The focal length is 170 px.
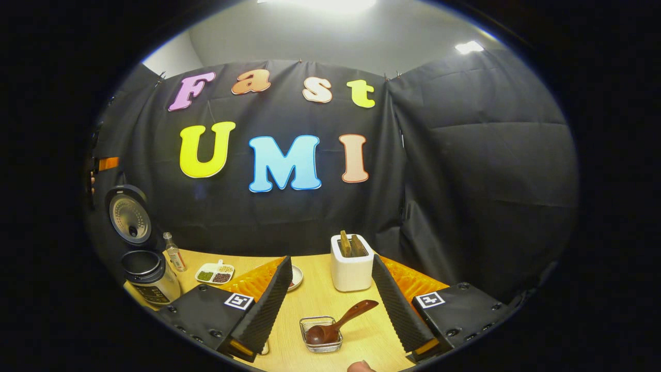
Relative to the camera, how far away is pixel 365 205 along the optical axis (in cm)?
102.6

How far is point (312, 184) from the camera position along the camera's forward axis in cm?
88.3

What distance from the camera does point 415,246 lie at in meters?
0.79

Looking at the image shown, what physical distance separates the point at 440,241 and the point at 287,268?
86.4 centimetres

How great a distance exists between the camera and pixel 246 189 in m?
0.76

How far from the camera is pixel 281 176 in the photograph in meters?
0.82

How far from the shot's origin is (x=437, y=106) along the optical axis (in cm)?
70.6

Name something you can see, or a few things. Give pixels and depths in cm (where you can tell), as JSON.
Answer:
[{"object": "wooden spoon", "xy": [343, 320]}, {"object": "rice cooker", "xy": [150, 281]}, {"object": "white toaster", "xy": [352, 268], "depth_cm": 42.7}, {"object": "wooden table", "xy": [320, 297], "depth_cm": 41.9}, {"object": "small glass dish", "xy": [331, 348]}, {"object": "small plate", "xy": [296, 276]}]

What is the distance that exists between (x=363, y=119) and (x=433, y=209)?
0.77 metres

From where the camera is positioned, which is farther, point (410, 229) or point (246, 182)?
point (410, 229)

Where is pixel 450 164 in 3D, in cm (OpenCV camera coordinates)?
(60.0, -14.4, 67.7)

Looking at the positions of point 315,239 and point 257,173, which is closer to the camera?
point 257,173

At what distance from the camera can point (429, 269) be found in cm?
67.3

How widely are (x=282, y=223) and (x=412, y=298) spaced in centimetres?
83.6

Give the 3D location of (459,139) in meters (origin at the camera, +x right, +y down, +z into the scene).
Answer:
(0.637, -0.279, 0.610)

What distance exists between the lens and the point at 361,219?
101.0 cm

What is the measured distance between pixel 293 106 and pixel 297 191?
1.850 feet

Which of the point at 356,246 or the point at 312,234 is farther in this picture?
the point at 312,234
